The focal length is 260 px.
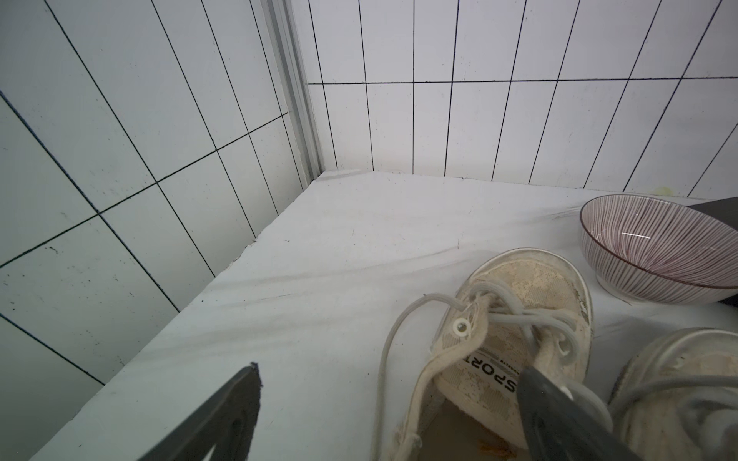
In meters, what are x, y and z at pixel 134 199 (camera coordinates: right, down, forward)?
(-0.246, -0.030, 0.259)

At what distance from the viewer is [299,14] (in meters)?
0.380

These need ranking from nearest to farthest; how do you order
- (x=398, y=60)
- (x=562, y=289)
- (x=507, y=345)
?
(x=507, y=345)
(x=562, y=289)
(x=398, y=60)

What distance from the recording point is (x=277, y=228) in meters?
0.348

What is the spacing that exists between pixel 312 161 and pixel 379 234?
252 mm

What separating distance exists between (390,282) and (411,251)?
49 millimetres

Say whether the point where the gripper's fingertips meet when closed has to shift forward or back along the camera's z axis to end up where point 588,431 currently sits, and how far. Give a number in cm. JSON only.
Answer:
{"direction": "back", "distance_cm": 3.4}

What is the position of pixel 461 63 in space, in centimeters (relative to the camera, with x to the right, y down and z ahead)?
(11.1, -21.3, 35.2)

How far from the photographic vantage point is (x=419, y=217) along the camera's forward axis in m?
0.344

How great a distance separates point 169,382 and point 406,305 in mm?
199

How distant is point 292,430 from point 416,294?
0.139 meters

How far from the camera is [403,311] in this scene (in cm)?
23.3

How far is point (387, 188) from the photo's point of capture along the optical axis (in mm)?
408

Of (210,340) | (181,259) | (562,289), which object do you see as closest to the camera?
(562,289)

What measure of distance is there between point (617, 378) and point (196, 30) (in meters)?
0.501

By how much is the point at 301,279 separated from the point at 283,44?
345mm

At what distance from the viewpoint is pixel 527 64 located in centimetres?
33.1

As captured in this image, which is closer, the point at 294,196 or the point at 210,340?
the point at 210,340

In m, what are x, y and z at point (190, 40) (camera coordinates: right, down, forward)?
(-0.213, -0.201, 0.290)

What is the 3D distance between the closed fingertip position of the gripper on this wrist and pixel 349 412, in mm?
109

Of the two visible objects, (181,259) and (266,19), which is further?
(266,19)

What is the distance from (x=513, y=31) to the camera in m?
0.319

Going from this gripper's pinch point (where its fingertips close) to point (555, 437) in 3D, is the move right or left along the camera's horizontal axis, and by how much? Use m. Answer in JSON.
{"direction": "right", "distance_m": 0.046}

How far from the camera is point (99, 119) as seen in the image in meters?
0.228

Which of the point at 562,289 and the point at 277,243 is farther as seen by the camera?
the point at 277,243

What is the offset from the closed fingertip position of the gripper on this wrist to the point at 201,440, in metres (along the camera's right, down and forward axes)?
(-0.051, 0.006, -0.021)

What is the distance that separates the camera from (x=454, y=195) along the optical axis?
1.247ft
